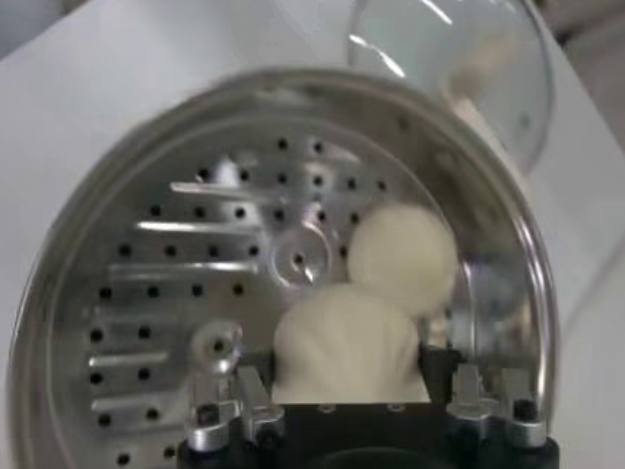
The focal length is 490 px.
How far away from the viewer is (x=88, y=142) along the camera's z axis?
0.409 meters

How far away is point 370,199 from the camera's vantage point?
336 mm

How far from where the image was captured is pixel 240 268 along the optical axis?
0.977ft

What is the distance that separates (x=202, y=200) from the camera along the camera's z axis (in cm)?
29.3

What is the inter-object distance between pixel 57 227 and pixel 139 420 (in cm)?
12.8

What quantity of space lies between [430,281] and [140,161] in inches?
7.24

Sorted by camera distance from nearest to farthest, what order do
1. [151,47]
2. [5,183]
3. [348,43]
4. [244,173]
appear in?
[244,173]
[5,183]
[151,47]
[348,43]

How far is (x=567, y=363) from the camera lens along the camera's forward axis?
55.9 cm

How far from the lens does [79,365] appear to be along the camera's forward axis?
0.256 metres

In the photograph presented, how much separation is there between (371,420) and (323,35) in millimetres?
433

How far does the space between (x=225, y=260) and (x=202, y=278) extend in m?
0.017

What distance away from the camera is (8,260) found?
37.9cm

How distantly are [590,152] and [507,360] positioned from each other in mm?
430

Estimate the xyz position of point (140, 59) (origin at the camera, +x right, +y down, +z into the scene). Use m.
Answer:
(-0.150, -0.153, 0.431)

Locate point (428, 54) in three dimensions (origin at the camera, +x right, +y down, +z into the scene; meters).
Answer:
(0.131, -0.202, 0.544)

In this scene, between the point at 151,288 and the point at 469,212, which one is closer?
the point at 151,288

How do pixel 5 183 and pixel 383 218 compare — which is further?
pixel 5 183

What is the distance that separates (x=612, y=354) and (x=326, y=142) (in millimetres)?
431

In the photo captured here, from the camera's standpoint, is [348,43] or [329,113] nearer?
[329,113]

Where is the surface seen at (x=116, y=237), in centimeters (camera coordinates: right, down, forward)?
(-10.8, 0.2, 27.1)

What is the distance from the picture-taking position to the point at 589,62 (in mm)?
1264

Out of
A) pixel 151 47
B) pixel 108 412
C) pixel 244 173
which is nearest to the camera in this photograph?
pixel 108 412

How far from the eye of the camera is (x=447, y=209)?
1.142 feet
